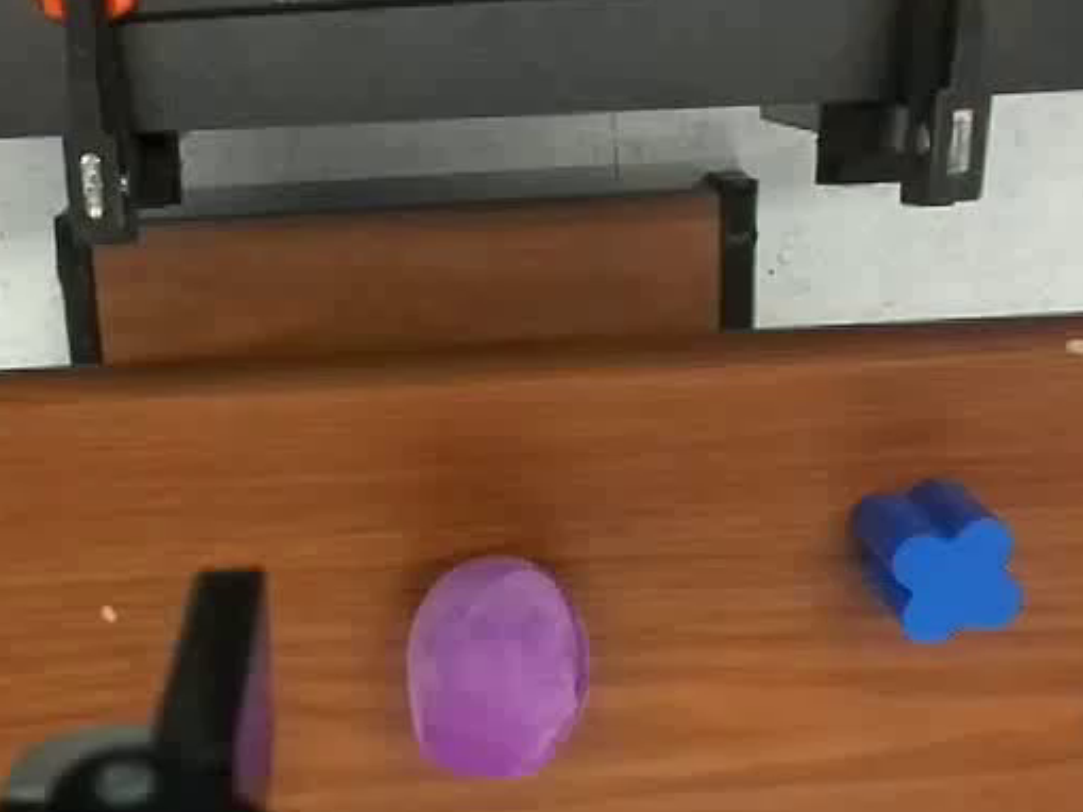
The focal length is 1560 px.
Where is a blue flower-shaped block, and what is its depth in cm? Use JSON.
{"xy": [935, 545], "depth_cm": 45.3}
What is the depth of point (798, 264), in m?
1.229
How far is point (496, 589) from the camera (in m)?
0.464
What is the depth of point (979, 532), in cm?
45.2
